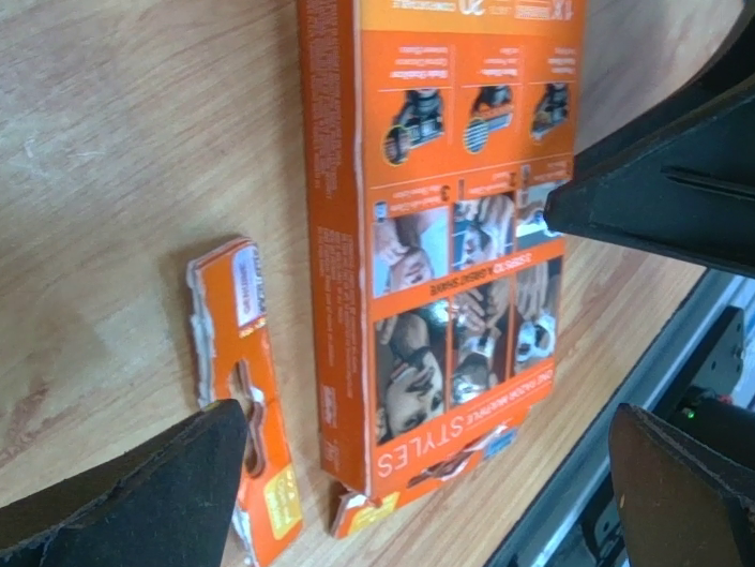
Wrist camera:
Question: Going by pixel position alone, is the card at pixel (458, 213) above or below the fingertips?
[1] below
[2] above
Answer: 2

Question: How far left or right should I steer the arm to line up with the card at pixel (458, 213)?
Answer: Right: 0.3 in.

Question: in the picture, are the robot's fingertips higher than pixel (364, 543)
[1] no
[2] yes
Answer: 2

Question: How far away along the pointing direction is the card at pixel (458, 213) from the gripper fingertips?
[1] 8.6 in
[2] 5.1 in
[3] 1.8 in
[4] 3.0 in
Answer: 4

